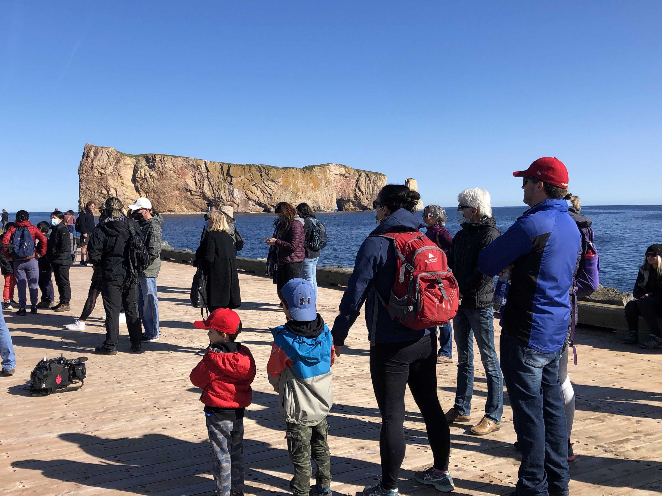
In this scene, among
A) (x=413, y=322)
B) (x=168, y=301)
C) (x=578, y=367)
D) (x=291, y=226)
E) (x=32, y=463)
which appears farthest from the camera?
(x=168, y=301)

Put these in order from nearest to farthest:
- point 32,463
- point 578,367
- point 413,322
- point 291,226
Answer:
point 413,322
point 32,463
point 578,367
point 291,226

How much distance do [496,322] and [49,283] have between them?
8.02m

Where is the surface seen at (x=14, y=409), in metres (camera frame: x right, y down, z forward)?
(-2.85, 1.46, 4.84)

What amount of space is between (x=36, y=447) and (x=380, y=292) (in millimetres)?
2900

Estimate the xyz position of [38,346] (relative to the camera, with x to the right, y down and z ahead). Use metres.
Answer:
(-3.88, 1.31, 7.16)

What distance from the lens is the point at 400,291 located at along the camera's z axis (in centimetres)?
304

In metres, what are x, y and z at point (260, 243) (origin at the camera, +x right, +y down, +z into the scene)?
(-8.34, -0.57, 65.19)

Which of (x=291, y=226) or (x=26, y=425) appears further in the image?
(x=291, y=226)

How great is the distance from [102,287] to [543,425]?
18.2ft

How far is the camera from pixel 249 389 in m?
3.35

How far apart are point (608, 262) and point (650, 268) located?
105 feet

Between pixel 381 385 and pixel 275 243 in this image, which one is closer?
pixel 381 385

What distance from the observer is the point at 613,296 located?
10818 millimetres

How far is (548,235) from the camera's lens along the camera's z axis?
9.82ft

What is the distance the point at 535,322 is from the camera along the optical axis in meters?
3.02

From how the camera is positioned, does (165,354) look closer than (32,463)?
No

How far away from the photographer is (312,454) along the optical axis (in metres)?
3.31

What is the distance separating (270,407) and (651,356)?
4.66m

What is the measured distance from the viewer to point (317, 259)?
8835 mm

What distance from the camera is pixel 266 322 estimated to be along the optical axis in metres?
8.71

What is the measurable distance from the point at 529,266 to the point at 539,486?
3.97 ft

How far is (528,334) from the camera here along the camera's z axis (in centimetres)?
303
